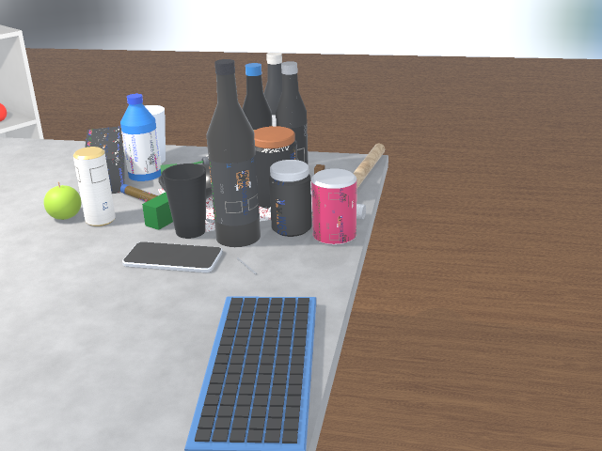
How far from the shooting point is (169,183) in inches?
46.42

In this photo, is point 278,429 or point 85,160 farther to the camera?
point 85,160

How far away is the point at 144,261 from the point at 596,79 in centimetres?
452.4

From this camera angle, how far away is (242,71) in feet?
17.63

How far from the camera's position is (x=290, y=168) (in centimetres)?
119.0

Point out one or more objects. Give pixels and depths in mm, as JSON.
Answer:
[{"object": "bottle", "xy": [232, 165], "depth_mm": 1132}]

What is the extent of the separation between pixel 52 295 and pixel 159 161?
1.517 feet

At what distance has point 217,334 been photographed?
0.95 metres

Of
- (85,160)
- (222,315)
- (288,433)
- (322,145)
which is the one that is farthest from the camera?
(322,145)

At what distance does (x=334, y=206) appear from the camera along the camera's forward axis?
3.794ft

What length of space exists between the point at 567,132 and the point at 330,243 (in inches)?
126.43

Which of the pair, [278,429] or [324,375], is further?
[324,375]

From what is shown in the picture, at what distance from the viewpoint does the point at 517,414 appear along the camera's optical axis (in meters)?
2.02

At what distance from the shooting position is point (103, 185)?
1.25 m

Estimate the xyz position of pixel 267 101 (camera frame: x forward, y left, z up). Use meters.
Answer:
(1.437, 0.066, 0.246)

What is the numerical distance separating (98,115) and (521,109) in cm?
262.6

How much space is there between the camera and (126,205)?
1.36 meters

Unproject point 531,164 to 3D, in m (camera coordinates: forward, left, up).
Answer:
(3.619, -1.158, 0.304)
